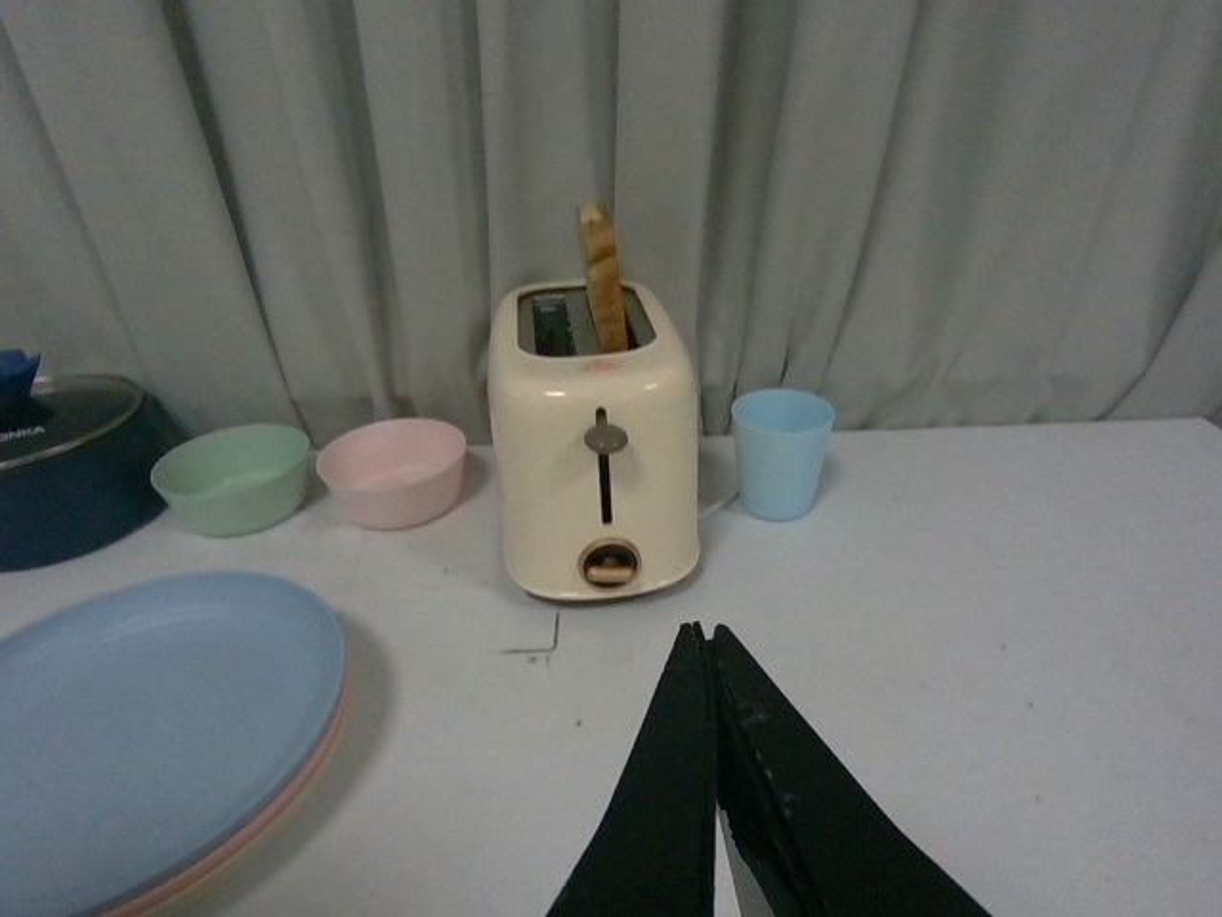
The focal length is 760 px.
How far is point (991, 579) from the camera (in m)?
0.526
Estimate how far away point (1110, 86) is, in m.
0.547
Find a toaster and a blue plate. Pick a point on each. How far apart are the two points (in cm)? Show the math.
Toaster: at (596, 430), depth ≈ 42.8 cm
Blue plate: at (167, 702), depth ≈ 43.6 cm
Gap in the image plane ≈ 29.4 cm
Depth gap = 43.6 - 42.8 = 0.8 cm
Distance = √(gap in the image plane² + depth gap²) = √(29.4² + 0.8²) = 29.4 cm
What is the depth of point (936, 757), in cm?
40.2
